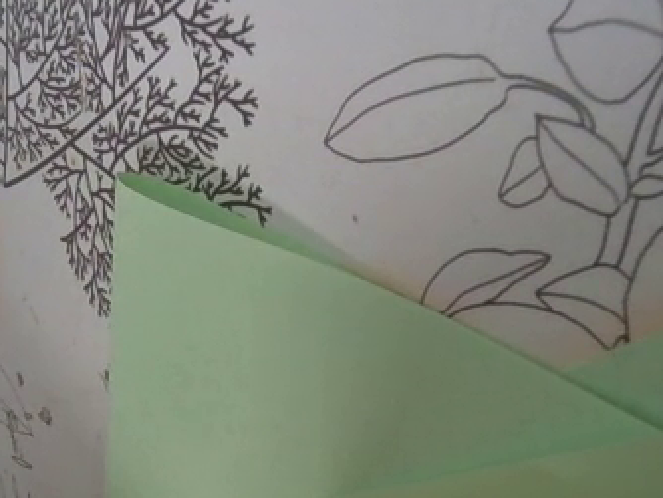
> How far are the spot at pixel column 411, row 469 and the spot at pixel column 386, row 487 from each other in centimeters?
0.4 cm
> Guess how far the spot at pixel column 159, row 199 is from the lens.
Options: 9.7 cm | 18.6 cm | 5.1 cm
9.7 cm
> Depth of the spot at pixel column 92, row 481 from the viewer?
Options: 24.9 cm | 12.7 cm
12.7 cm
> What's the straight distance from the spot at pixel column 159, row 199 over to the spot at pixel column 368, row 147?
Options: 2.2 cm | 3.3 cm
3.3 cm
